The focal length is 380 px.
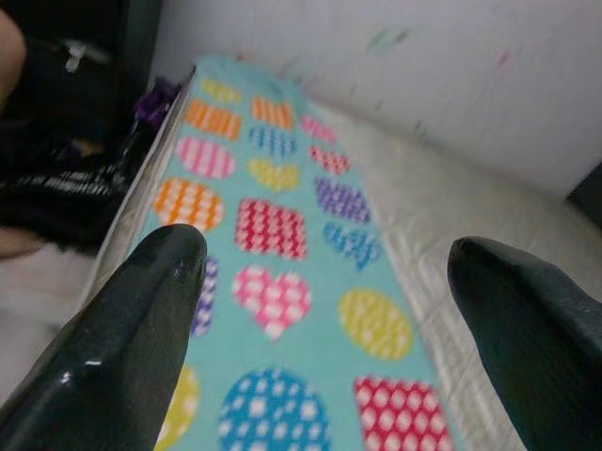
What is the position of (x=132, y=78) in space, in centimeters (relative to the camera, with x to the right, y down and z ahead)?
(-46.4, -39.7, 102.4)

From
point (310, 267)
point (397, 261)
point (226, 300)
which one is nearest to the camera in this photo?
point (226, 300)

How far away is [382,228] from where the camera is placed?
85.1cm

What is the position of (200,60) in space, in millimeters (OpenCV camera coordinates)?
(-294, -469, 1079)

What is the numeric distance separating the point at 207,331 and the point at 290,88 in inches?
36.71

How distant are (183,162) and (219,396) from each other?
1.463 ft

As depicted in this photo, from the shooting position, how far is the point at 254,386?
1.481 ft

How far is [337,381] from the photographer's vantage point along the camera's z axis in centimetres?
50.3

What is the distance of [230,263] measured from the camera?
583mm

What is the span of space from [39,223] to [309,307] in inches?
28.73

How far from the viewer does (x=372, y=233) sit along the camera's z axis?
81.4 centimetres

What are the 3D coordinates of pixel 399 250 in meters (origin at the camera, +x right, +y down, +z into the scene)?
(0.200, 0.052, 0.811)

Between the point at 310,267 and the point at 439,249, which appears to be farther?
the point at 439,249

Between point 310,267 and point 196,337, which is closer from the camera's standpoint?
point 196,337

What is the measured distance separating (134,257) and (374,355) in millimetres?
536

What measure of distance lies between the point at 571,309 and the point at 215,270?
52.9cm

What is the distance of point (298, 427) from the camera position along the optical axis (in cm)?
43.5

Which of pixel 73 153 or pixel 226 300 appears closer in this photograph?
pixel 226 300

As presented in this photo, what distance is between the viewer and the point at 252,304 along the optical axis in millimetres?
541

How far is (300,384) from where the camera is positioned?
47.8 centimetres

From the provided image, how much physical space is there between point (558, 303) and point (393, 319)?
23.55 inches

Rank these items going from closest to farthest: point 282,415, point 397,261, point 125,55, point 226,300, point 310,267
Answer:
1. point 282,415
2. point 226,300
3. point 310,267
4. point 397,261
5. point 125,55

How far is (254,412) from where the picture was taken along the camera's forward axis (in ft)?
1.402
